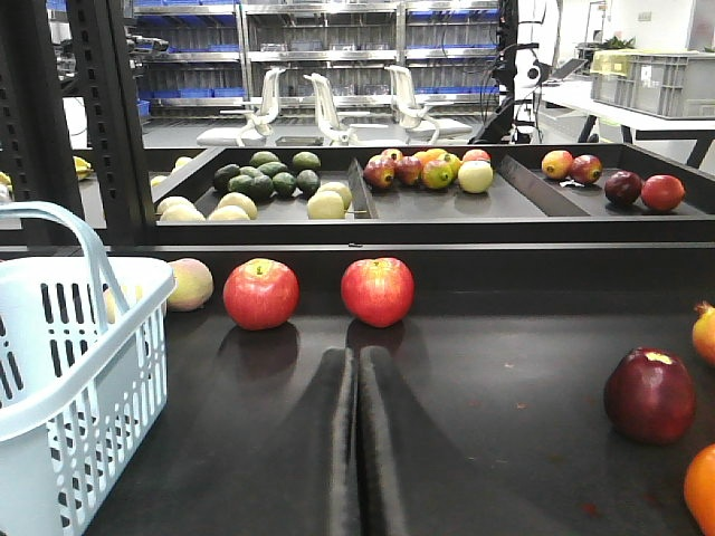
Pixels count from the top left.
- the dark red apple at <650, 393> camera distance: 0.490 meters
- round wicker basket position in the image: round wicker basket not found
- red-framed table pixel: can't see any red-framed table
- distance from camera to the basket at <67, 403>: 0.360 meters
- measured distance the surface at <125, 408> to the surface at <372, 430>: 0.460 meters
